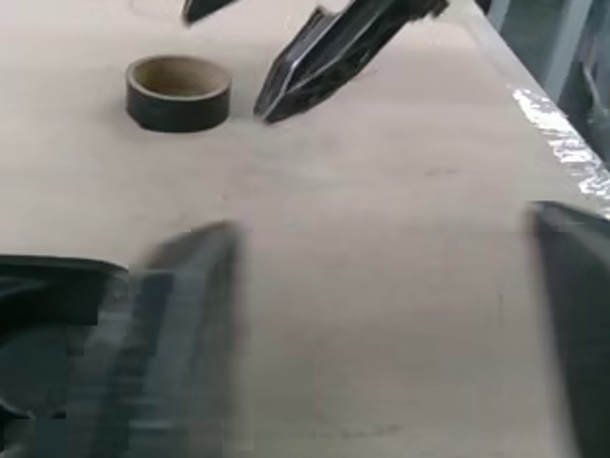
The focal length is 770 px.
Question: For the spot at 425,382 and the spot at 65,191, whose distance to the camera is larger?
Answer: spot at 65,191

Question: how far is the spot at 34,96 from the spot at 425,382 in real life
Use inches. Just the number.
Answer: 9.5

Question: Depth-wise, the spot at 53,264 or the spot at 34,96: which comes first?
Answer: spot at 53,264

Question: what depth is the spot at 515,168 at
Use inches. Just the number.
Answer: 14.5

Question: From the camera's point of view, is the spot at 45,176 more than 6 inches away?
Answer: Yes

Question: How much distance separates the camera from the spot at 441,273? Use inches. Just the number.
Answer: 11.6

Question: how far between the spot at 441,273 and the spot at 65,191
Use inches. Just the number.
Answer: 6.1

